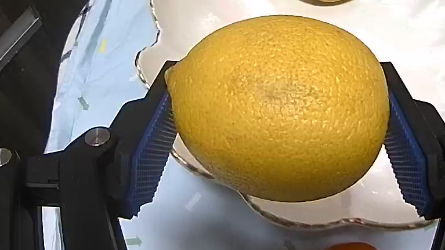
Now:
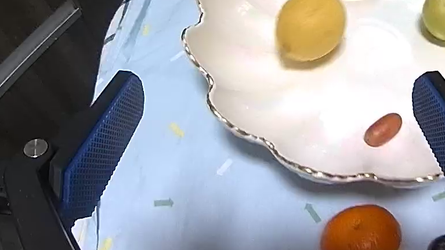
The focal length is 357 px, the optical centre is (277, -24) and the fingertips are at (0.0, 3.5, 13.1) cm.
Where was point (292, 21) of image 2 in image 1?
[260, 34]
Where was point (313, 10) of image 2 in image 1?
[283, 22]
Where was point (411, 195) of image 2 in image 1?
[402, 239]
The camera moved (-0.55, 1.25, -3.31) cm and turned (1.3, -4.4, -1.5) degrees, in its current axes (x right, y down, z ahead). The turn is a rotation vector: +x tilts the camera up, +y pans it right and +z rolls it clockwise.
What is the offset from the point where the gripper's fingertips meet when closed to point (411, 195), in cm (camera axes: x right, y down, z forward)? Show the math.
In image 1: (402, 239)
Lens distortion: too large to triangulate
Depth by eye ≈ 19.7 cm
Right of the camera ≈ 9.1 cm
Down from the camera ≈ 14.8 cm
From the fingertips = (right, down, depth) - fingertips = (9.1, 14.8, 19.7) - (0.0, 3.5, 13.1) = (9.1, 11.3, 6.6) cm
Would the fingertips close on that exact spot? no
